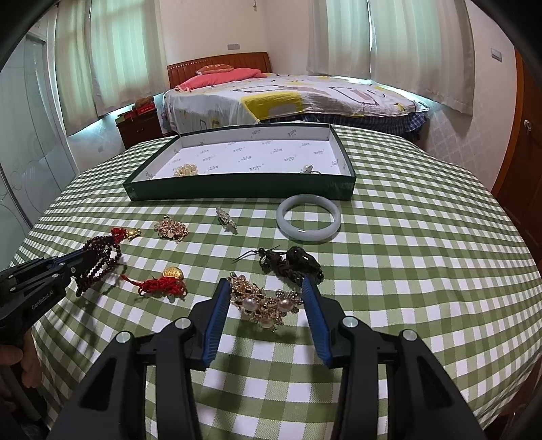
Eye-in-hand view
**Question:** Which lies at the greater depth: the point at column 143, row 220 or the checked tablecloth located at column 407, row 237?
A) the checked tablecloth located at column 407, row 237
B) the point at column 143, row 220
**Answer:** B) the point at column 143, row 220

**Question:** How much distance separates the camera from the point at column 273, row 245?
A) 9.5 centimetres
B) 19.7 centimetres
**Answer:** B) 19.7 centimetres

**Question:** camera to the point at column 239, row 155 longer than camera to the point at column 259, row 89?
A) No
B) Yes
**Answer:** A) No

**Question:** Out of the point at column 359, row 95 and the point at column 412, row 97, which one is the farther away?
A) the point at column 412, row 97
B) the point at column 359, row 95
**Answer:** A) the point at column 412, row 97

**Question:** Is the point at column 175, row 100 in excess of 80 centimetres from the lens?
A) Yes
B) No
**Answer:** A) Yes

